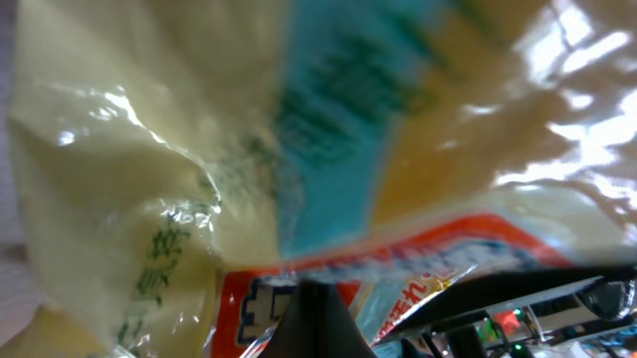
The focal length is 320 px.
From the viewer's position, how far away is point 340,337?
0.06 metres
